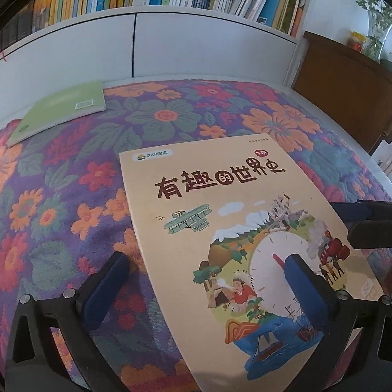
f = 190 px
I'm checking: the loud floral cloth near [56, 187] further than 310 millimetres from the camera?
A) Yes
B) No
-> B
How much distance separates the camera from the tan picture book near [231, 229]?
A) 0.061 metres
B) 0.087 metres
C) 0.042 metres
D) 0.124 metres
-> D
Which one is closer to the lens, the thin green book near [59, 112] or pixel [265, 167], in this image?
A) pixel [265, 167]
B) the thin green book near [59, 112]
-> A
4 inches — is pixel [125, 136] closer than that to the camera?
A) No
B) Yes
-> A
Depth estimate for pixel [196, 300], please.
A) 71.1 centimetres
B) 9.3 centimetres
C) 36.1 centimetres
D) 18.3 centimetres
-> B
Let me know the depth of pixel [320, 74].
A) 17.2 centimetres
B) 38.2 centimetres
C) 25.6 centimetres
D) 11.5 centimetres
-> B
